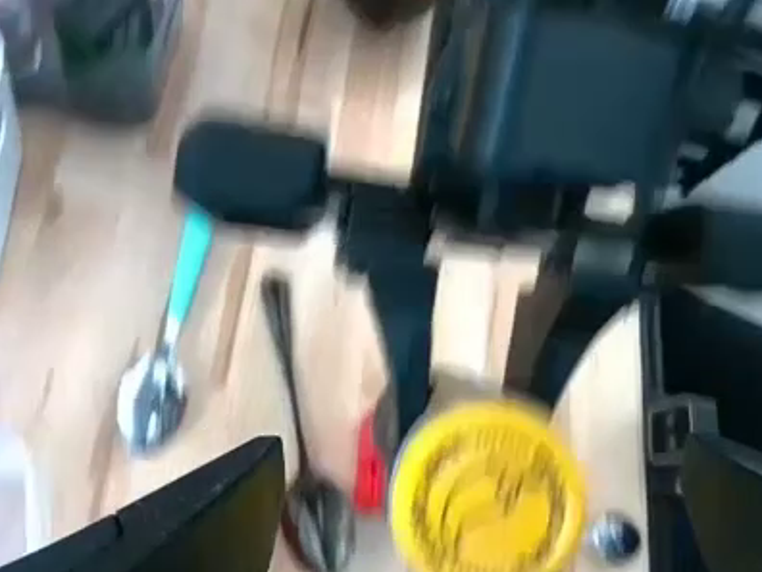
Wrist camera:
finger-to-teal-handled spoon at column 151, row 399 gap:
318 millimeters
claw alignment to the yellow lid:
right: 4 millimeters, down: 25 millimeters
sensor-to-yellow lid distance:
148 millimeters
